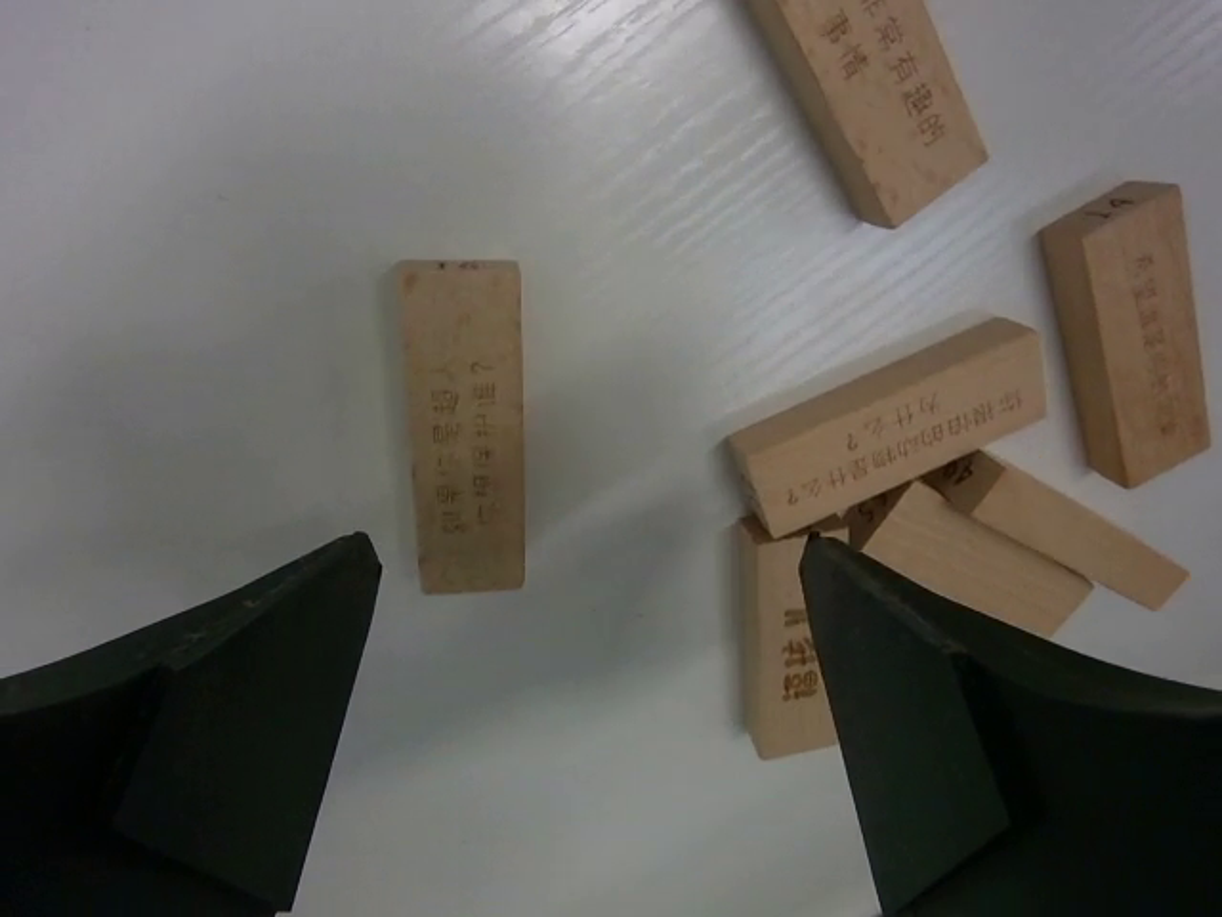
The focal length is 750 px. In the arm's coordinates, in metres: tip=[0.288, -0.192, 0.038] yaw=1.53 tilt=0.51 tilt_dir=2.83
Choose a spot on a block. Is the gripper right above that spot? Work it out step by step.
Block: pixel (886, 423)
Where the gripper would land: (567, 480)
Gap right in the picture ≈ 0.074 m
Gap up in the picture ≈ 0.015 m
Picture right, in the arm's axes = (cos(yaw), sin(yaw)) = (cos(1.53), sin(1.53)) = (0.041, 0.999)
Picture up, in the arm's axes = (-sin(yaw), cos(yaw)) = (-0.999, 0.041)
Move = gap right * picture right + gap up * picture up = 0.074 * (0.041, 0.999) + 0.015 * (-0.999, 0.041) = (-0.012, 0.075) m
Target = tip + move = (0.288, -0.192) + (-0.012, 0.075) = (0.276, -0.117) m
Length of the move = sqrt((-0.012)^2 + 0.075^2) = 0.076 m
Lined up (within 0.02 m)? 0.076 >= 0.02, so no
